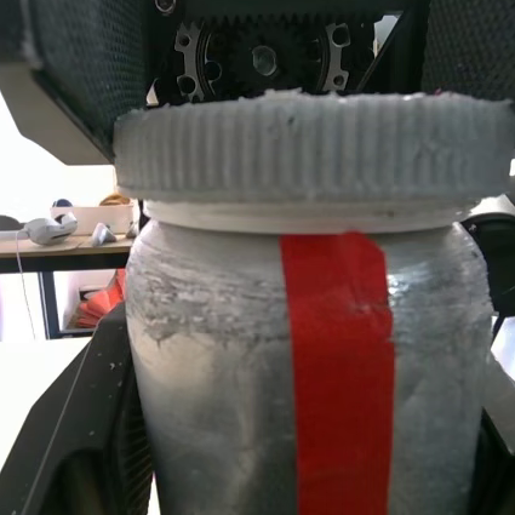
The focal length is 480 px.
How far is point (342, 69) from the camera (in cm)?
11.7
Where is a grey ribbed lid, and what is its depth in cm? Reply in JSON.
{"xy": [320, 141], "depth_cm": 5.3}
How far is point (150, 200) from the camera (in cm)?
6.2
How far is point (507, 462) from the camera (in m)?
0.058
